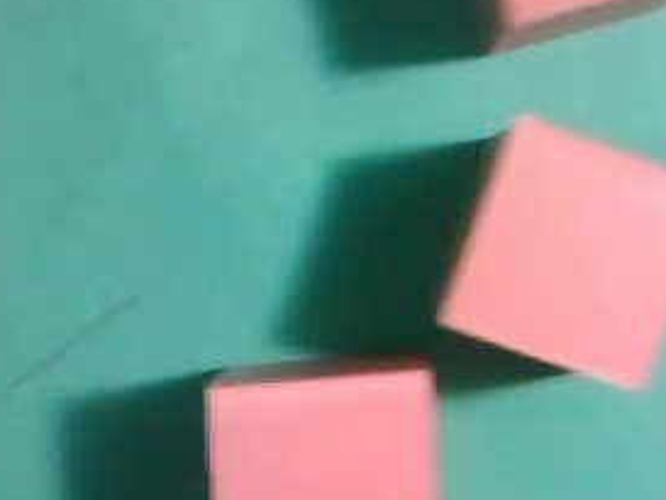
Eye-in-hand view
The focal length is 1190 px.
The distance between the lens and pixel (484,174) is 17.5cm.
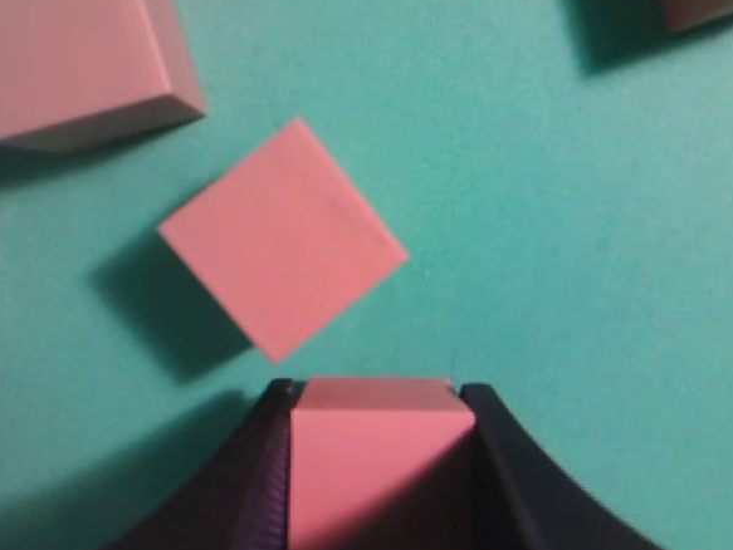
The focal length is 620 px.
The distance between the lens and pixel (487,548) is 9.9cm.
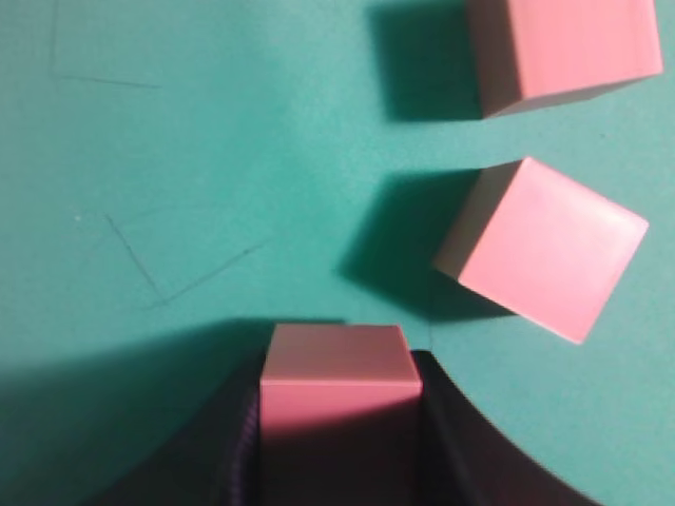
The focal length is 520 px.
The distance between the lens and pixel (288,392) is 9.6cm.
